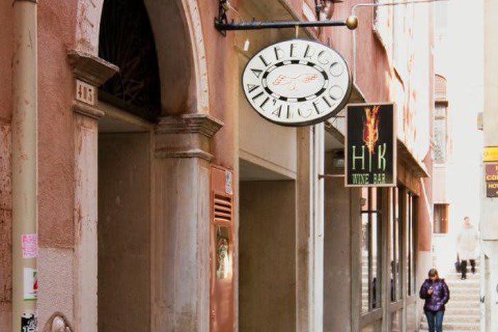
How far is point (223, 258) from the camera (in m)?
9.844
